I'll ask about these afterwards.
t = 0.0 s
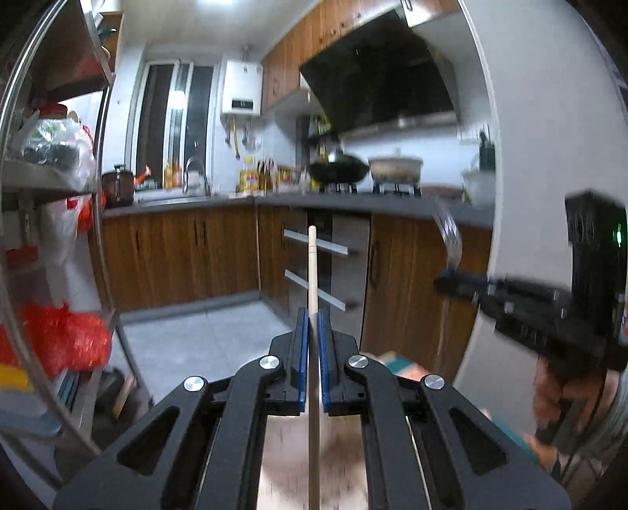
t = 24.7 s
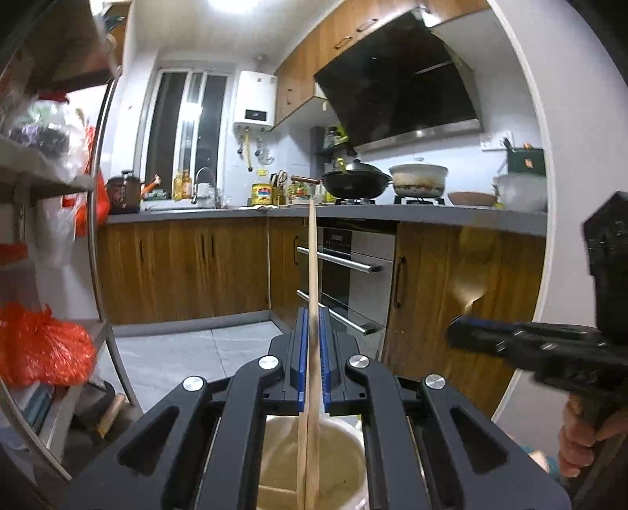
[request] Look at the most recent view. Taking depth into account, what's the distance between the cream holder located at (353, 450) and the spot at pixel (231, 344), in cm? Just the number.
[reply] 139.4
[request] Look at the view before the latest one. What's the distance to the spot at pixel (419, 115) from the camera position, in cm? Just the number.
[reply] 96.7
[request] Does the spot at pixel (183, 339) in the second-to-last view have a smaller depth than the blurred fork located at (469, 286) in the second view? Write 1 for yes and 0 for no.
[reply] 0
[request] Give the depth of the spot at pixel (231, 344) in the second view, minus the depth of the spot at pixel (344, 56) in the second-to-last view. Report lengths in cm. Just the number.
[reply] 38.0
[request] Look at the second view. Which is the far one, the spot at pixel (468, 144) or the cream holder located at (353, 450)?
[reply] spot at pixel (468, 144)
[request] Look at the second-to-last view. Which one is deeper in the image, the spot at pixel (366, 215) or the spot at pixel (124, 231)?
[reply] spot at pixel (124, 231)
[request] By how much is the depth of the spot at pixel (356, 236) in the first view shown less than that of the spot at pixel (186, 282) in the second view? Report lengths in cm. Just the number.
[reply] 53.7
